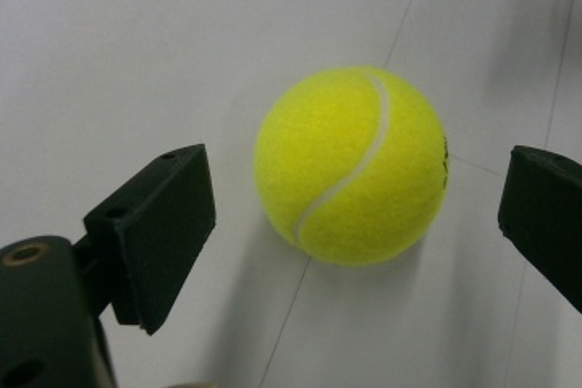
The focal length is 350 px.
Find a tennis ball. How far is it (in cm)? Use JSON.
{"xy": [353, 172], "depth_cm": 9.4}
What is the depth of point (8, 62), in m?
0.151
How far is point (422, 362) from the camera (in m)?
0.140
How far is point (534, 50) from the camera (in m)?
0.203
